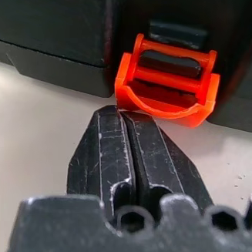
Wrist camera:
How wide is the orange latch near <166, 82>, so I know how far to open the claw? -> 0.029 metres
